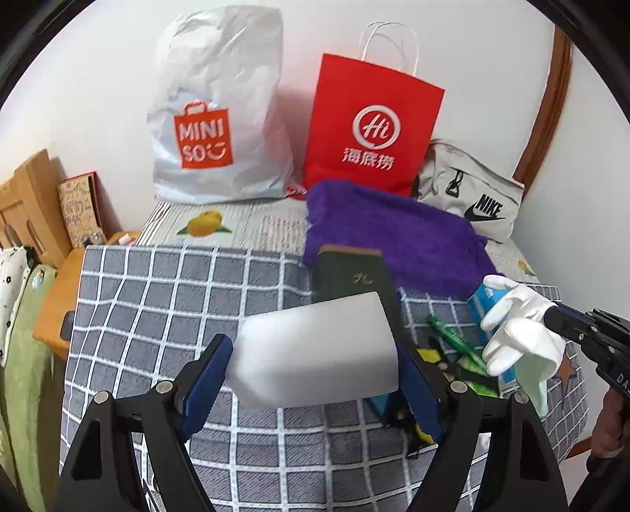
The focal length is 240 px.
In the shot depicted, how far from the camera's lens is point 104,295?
230mm

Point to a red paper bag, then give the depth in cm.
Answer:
(374, 122), 35.0 cm

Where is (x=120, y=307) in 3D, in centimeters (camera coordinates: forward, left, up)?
(22.6, 23.3, -4.1)

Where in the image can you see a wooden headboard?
(28, 205)

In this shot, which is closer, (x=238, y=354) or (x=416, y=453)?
(x=238, y=354)

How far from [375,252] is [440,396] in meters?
0.220

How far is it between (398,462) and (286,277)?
0.243 meters

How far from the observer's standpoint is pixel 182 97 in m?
0.221

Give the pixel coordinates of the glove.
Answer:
[519,335]

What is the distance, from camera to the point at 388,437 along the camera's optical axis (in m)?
0.190

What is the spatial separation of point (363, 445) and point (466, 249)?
0.409m

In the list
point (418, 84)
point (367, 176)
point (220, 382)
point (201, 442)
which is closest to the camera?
point (220, 382)

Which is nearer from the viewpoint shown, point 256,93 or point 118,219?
point 256,93

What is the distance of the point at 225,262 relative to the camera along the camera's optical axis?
11.12 inches

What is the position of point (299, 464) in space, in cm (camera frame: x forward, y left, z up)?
(16.2, 1.1, -16.4)

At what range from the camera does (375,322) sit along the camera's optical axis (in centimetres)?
10.9

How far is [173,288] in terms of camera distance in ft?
0.842

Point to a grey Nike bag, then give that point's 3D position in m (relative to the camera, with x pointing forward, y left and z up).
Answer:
(472, 189), at (0.423, -0.356, 0.187)

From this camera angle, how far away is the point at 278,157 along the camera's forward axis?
14.10 inches

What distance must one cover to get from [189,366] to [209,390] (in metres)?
0.012

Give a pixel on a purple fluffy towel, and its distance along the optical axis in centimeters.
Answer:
(393, 232), 40.3 centimeters

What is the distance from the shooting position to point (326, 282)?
234mm

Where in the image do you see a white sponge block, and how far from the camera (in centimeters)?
(315, 350), 10.1 centimeters
